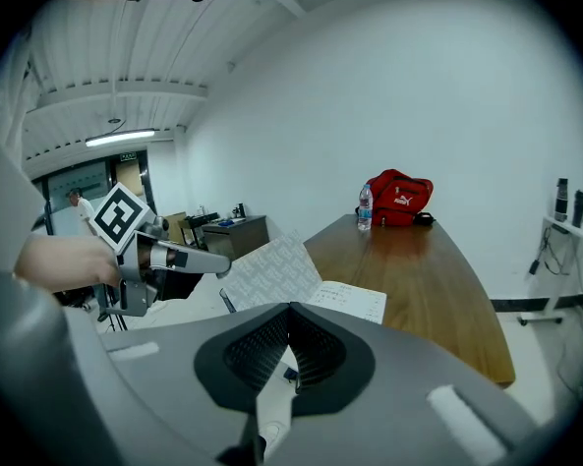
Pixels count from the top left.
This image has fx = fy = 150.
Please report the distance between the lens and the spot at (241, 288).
~21cm
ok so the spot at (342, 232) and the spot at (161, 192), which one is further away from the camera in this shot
the spot at (161, 192)
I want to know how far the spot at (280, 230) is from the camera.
~155cm
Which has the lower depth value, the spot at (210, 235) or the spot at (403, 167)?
the spot at (403, 167)
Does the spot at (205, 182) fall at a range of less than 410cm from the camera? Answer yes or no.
yes
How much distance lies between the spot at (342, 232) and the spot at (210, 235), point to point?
~153cm
